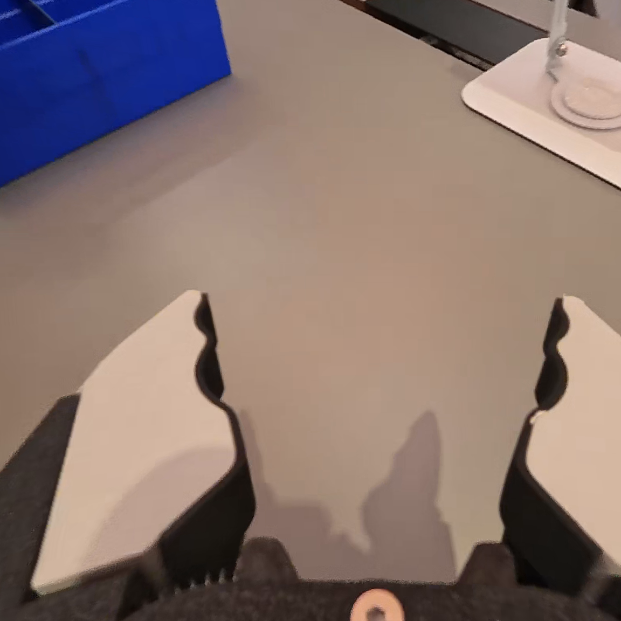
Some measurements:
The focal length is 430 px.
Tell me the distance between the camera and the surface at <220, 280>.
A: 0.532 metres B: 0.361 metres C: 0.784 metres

B

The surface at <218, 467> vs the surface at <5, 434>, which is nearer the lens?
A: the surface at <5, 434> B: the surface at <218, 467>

B

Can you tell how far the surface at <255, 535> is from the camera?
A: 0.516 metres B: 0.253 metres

B

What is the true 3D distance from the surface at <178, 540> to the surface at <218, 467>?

0.012 metres

